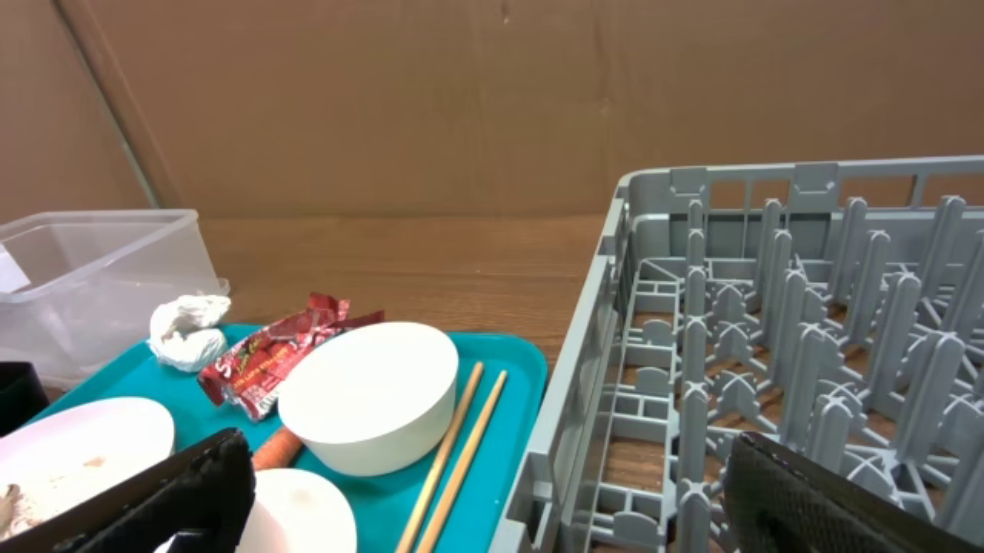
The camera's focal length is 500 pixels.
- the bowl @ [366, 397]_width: 11.4 centimetres
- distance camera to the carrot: 32.3 centimetres
